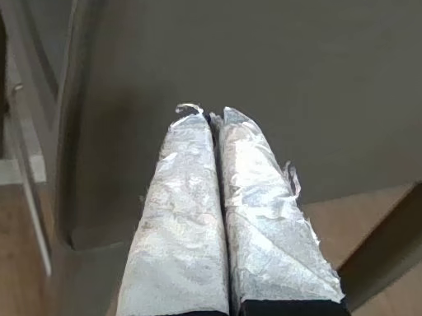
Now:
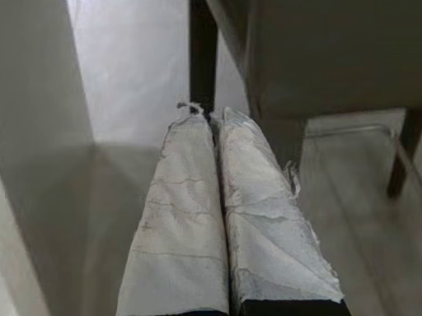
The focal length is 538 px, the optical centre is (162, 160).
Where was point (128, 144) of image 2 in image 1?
out of view
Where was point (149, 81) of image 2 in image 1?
out of view
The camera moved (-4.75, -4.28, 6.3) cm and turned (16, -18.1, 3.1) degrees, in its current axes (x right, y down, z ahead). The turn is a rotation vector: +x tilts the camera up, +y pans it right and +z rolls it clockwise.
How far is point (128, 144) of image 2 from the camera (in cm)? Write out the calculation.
Same point in image 1: out of view, so can't triangulate
Estimated depth ~ 127.6 cm
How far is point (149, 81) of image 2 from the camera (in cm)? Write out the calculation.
Same point in image 1: out of view, so can't triangulate
Estimated depth ~ 147.7 cm
